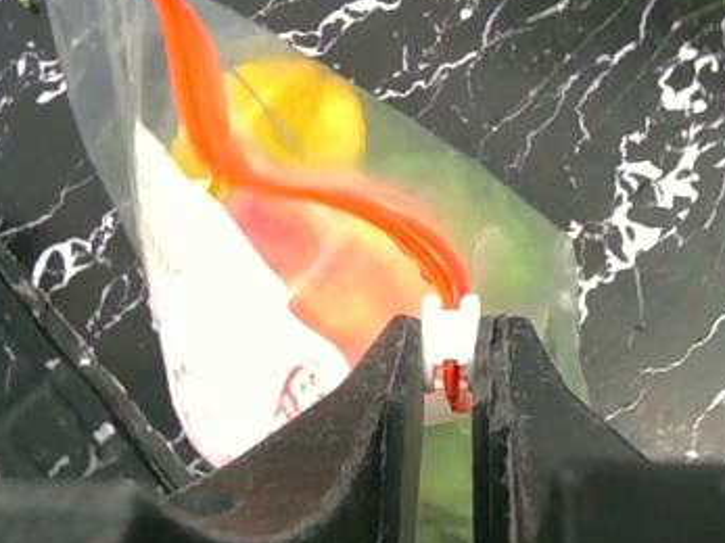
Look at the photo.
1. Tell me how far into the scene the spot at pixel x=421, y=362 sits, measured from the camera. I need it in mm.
approximately 131 millimeters
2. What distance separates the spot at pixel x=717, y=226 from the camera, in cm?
approximately 43.8 centimeters
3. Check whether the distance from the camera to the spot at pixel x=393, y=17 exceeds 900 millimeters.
no
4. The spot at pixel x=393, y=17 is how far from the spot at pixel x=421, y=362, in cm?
approximately 43.9 centimeters
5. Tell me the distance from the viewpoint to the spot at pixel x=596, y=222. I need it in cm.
approximately 45.7 centimeters
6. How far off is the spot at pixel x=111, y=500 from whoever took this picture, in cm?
approximately 3.7 centimeters
